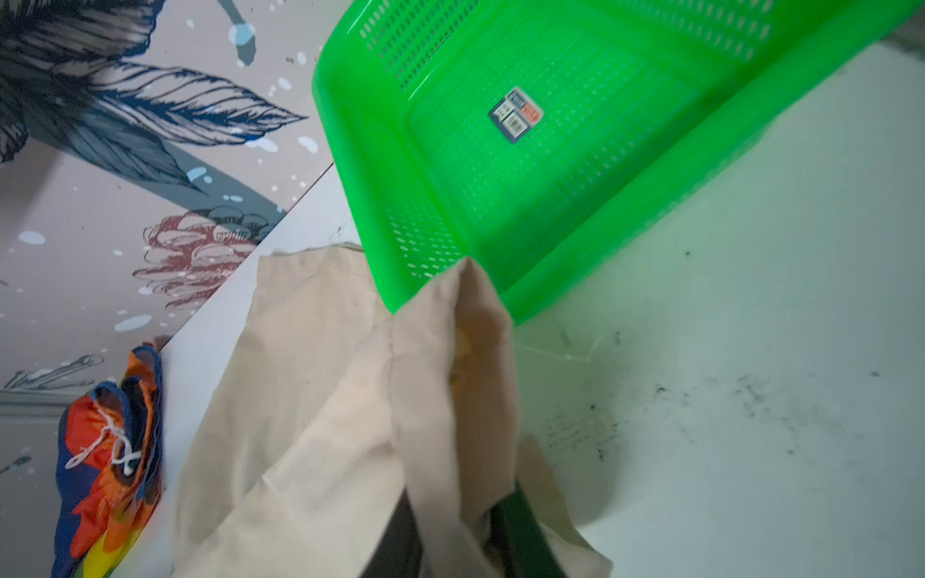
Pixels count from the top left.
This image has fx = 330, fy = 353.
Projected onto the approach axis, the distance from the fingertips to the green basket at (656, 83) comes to 8.0 inches.
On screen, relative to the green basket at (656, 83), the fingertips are lower.
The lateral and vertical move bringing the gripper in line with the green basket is 5.6 inches to the right and 4.1 inches up.
